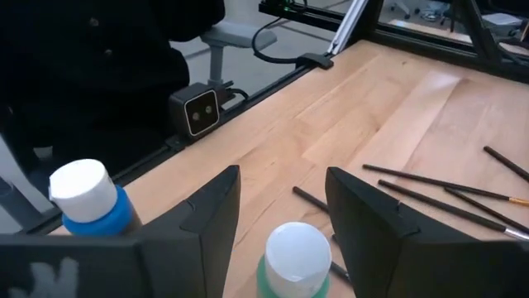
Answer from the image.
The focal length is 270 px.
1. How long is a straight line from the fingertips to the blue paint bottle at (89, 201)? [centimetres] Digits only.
8.9
